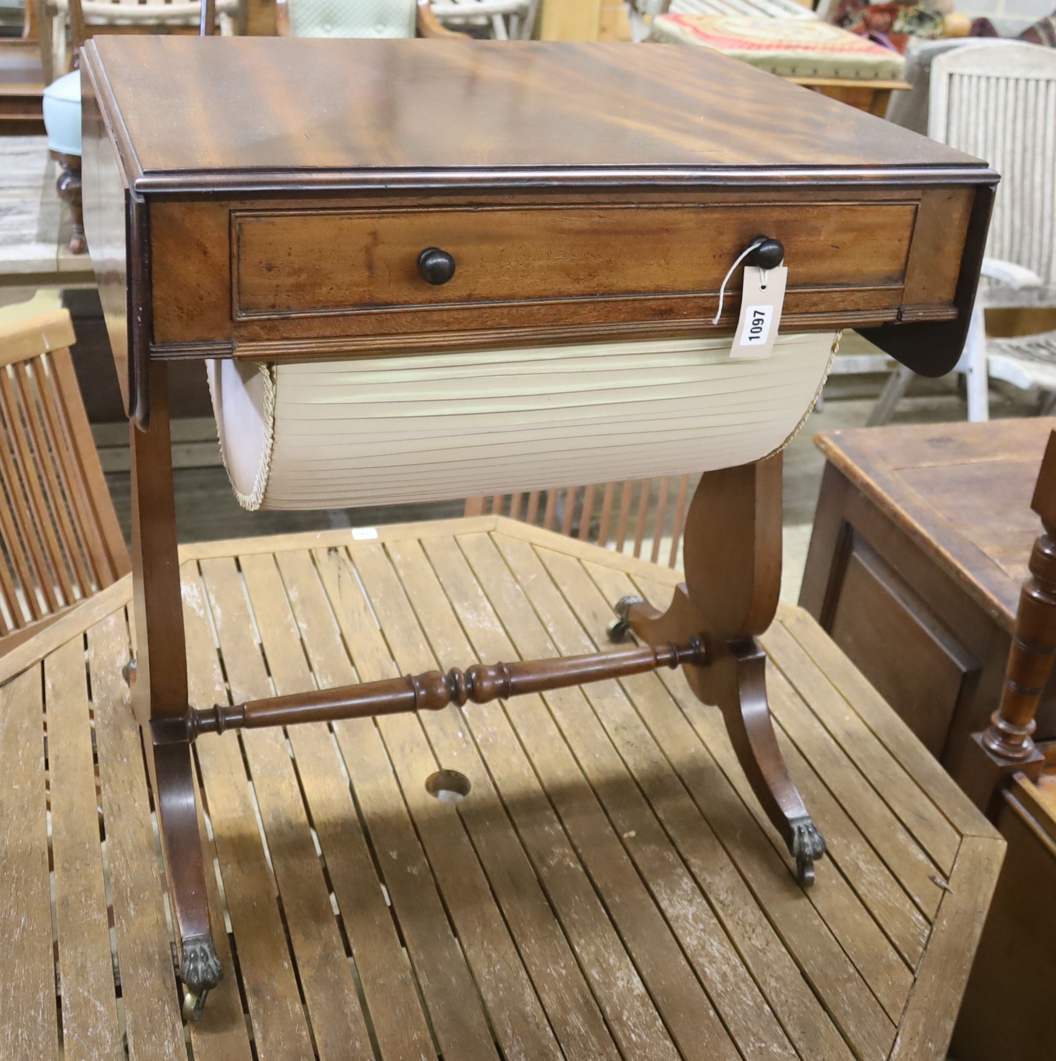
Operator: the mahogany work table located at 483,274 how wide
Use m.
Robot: 0.59
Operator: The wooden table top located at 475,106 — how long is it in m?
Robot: 0.62
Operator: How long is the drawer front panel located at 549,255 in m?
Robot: 0.43
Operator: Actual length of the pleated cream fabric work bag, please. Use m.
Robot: 0.42
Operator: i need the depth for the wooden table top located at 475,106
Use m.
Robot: 1.28
